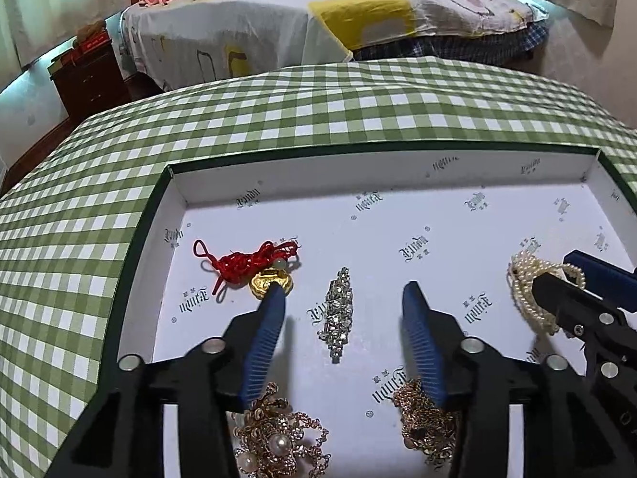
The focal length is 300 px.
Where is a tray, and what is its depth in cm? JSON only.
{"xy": [436, 214], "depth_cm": 17.5}
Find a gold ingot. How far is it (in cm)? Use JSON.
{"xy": [268, 273], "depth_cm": 14.6}
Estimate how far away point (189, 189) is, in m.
0.174
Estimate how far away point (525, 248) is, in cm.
15.8
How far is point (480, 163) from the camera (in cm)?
18.0
